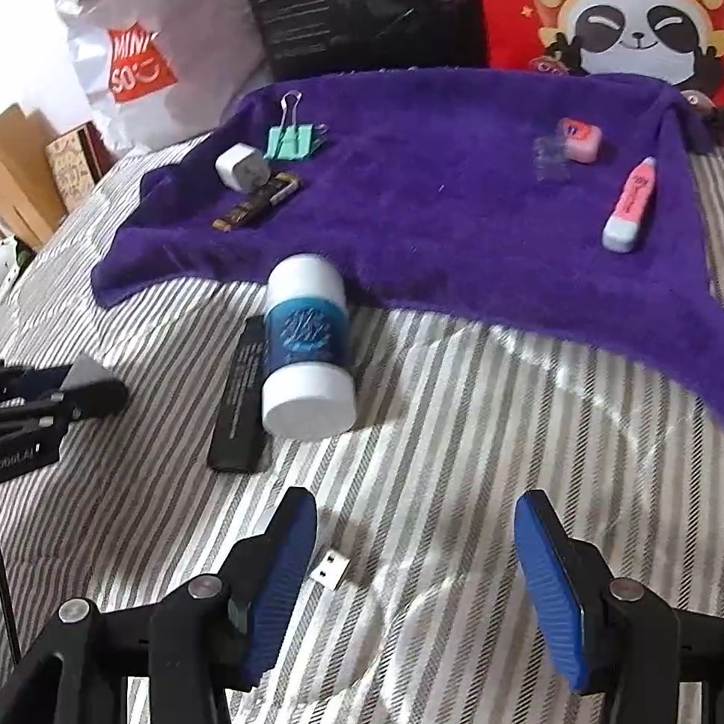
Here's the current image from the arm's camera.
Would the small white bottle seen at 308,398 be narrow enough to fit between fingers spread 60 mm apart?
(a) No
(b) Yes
b
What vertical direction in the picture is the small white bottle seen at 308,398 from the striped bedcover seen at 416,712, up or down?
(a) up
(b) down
a
